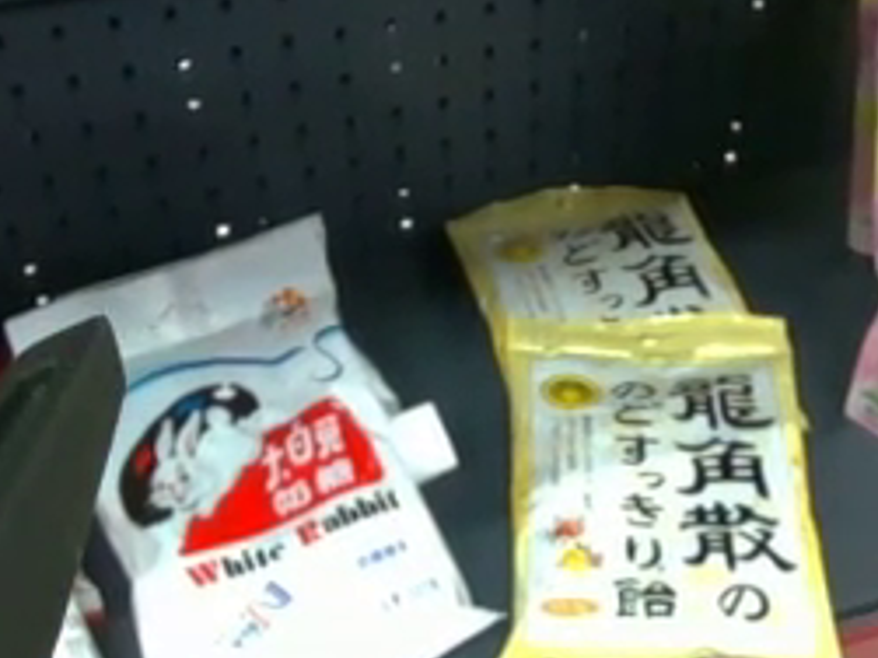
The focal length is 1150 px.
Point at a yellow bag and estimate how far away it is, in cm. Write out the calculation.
Position in the image: (659, 502)
Edges: (517, 502), (807, 493)
Size in pixels = √((807 − 517)² + (502 − 493)²) = 290 px
Physical size ≈ 12.2 cm
Distance from the camera = focal length × physical size ÷ size in pixels = 1150 × 12.2 ÷ 290 = 48.4 cm
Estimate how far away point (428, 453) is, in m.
0.497
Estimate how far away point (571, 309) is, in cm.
56.2
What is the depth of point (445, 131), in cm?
58.7
